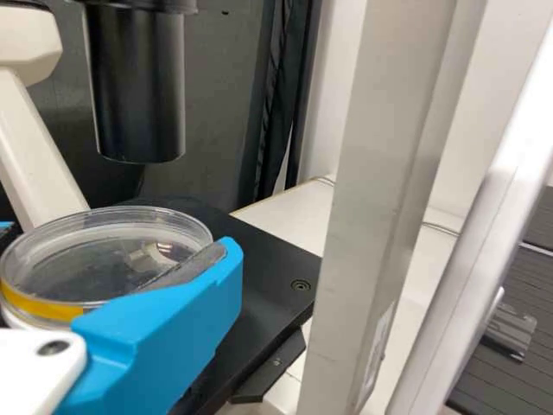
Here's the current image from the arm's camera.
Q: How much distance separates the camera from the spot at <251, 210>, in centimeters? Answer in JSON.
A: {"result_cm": 74}
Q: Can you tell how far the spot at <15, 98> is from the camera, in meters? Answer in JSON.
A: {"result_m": 0.30}
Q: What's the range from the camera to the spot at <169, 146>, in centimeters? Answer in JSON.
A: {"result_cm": 20}
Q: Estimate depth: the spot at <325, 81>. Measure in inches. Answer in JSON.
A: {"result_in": 35}
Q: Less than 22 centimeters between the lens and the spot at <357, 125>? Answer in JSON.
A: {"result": true}
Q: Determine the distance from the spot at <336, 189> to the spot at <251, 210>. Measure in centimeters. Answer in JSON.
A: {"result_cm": 62}
